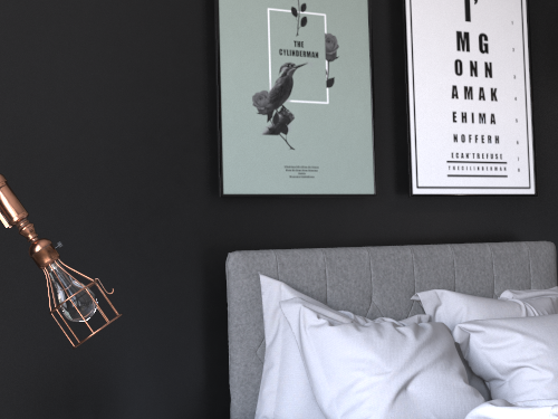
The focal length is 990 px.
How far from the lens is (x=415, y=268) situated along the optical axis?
439 cm

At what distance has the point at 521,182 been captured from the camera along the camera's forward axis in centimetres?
488

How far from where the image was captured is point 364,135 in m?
4.42

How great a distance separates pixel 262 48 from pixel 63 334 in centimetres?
144

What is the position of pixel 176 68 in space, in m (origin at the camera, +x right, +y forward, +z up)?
(-0.42, 4.03, 0.58)

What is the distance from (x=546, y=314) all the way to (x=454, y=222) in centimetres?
59

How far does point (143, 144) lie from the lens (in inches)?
155

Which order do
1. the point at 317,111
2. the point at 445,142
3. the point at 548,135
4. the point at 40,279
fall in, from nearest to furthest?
the point at 40,279, the point at 317,111, the point at 445,142, the point at 548,135

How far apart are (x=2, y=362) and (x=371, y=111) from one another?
1.92m

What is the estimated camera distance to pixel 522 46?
492 cm

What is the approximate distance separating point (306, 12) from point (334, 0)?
0.16 meters

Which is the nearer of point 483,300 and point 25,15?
point 25,15

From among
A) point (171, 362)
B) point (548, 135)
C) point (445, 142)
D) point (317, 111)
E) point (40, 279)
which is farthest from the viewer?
point (548, 135)

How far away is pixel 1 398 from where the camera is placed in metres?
3.62

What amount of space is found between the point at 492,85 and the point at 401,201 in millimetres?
781

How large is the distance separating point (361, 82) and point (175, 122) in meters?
0.91

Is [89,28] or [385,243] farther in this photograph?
[385,243]

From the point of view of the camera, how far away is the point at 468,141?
472cm

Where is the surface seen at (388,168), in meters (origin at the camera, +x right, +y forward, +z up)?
(0.50, 4.54, 0.19)

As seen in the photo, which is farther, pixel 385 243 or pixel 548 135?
pixel 548 135

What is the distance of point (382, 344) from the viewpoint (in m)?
3.69

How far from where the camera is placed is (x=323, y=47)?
4329mm

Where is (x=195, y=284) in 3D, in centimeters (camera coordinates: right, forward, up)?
(-34, 403, -30)
